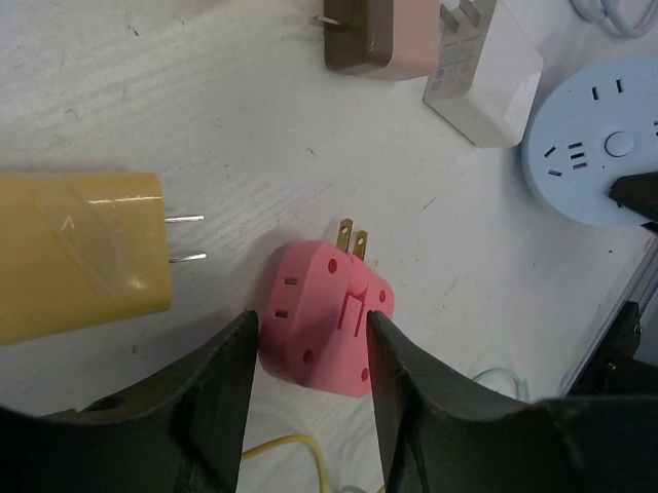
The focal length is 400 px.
the surface at [615, 292] camera range	17in
the surface at [238, 29] camera range	6in
the surface at [96, 164] camera range	5in
the surface at [243, 292] camera range	6in
the surface at [285, 131] camera range	6in
the surface at [485, 227] camera range	10in
